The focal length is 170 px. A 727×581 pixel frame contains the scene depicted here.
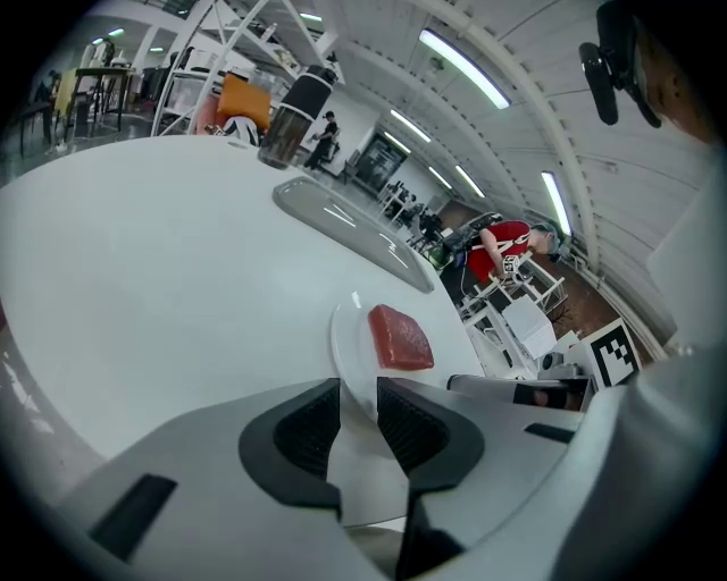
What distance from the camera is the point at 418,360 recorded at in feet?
0.482

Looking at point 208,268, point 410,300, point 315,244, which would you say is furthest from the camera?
point 410,300

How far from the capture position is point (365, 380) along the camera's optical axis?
0.118 meters

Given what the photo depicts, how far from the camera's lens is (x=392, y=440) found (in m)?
0.075

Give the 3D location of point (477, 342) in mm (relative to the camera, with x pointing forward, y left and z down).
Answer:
(1088, -834, 368)

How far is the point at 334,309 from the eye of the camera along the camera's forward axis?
154 mm

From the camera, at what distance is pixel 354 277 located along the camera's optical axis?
0.213 m

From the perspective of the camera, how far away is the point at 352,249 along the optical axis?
0.260 m

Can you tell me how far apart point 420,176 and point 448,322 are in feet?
20.169

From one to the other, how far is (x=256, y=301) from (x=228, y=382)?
0.059m

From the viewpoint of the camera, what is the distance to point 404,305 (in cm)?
24.7

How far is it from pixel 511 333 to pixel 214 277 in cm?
148.8

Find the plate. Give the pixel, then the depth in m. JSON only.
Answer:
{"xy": [344, 333], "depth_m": 0.138}

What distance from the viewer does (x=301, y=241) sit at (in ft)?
0.641

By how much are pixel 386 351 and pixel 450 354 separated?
159 millimetres

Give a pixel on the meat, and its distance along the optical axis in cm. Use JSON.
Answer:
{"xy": [400, 339], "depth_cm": 14.9}

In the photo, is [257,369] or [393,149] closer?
[257,369]

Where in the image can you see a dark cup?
[294,119]

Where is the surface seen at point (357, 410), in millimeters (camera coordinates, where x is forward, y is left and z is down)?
(100, 4, 78)

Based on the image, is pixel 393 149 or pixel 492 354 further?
pixel 393 149
